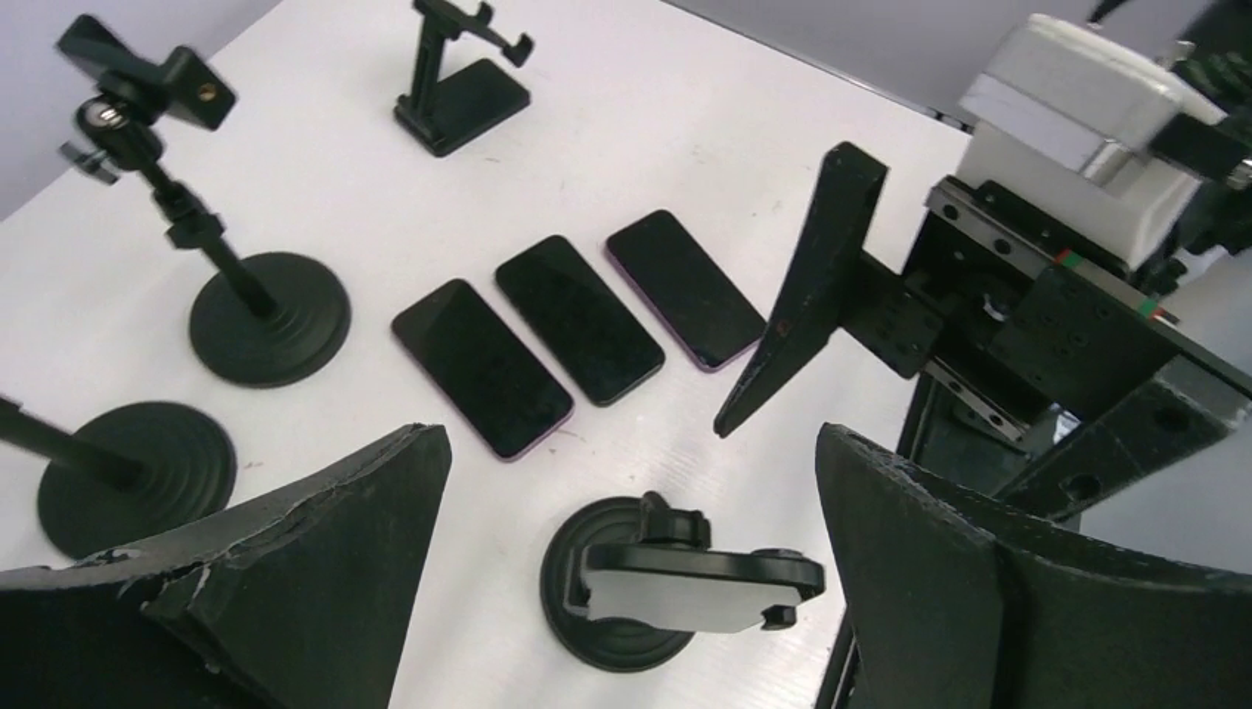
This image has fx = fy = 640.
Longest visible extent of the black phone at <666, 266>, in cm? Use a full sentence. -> The real-world length of the black phone at <666, 266> comes to approximately 14.5 cm.
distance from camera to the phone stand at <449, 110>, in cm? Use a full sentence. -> The camera sees the phone stand at <449, 110> at a depth of 58.3 cm.
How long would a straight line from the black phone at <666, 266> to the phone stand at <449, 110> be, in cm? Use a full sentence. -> The straight-line distance between the black phone at <666, 266> and the phone stand at <449, 110> is 25.2 cm.
